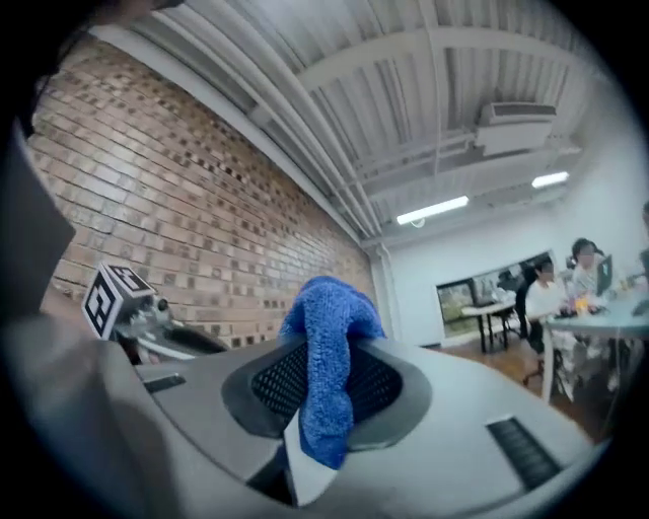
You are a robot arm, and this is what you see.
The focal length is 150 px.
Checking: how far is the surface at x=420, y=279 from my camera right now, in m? 3.143 meters.
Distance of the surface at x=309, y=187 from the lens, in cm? 173.0 centimeters.
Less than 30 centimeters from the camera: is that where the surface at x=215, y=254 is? No.
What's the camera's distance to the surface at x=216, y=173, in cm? 68.0 centimeters.
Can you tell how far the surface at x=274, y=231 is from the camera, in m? 1.019 meters.
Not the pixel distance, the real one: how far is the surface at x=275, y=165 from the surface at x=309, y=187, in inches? 23.1 inches.
